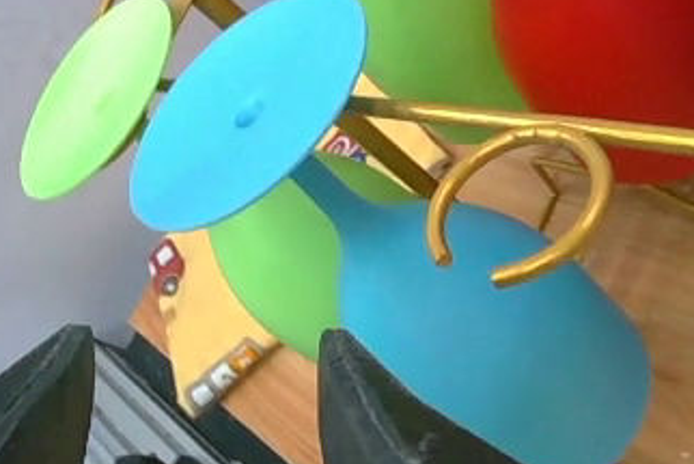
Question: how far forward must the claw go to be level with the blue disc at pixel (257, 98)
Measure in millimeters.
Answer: 83 mm

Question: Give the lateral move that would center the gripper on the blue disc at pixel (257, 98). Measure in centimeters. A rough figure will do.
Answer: 1 cm to the right

